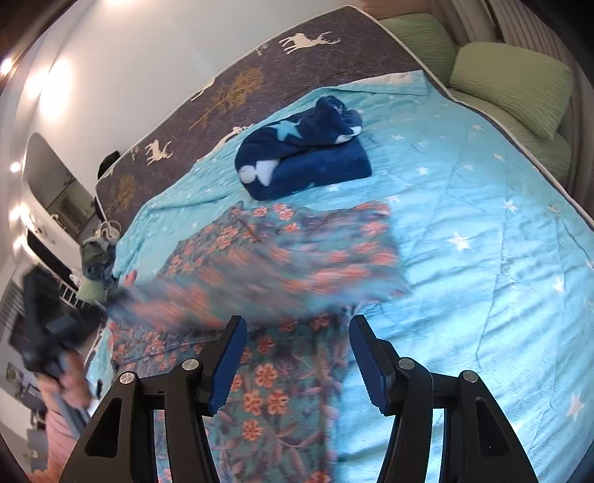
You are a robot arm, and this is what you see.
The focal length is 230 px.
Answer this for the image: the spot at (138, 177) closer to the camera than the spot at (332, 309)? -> Nope
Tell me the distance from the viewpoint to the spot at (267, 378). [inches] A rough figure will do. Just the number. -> 6
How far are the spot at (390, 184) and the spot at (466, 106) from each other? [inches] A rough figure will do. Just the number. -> 19
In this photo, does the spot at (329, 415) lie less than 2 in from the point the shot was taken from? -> Nope
